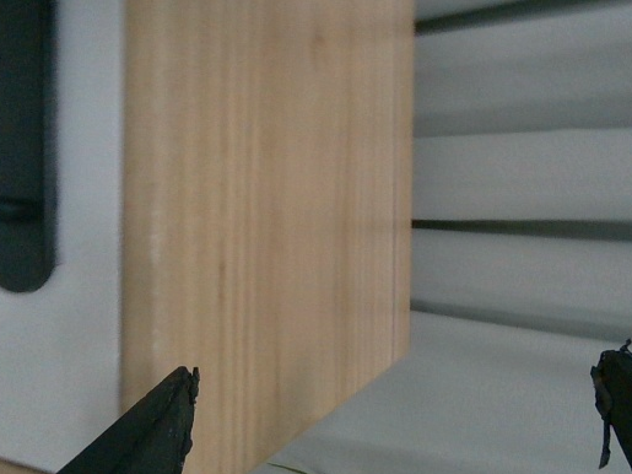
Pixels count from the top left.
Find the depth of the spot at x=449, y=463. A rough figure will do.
about 40 centimetres

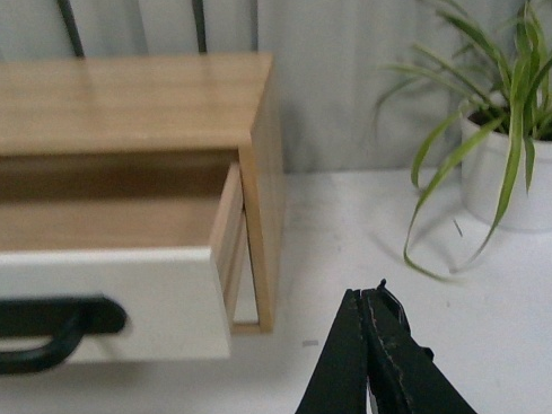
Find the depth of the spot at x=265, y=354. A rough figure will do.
about 42 centimetres

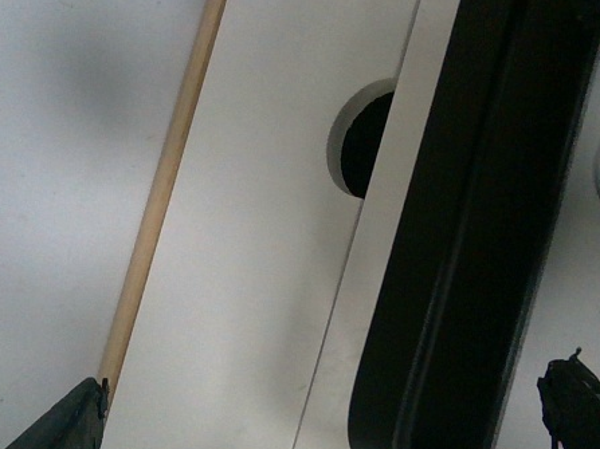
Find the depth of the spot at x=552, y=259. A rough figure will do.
about 12 centimetres

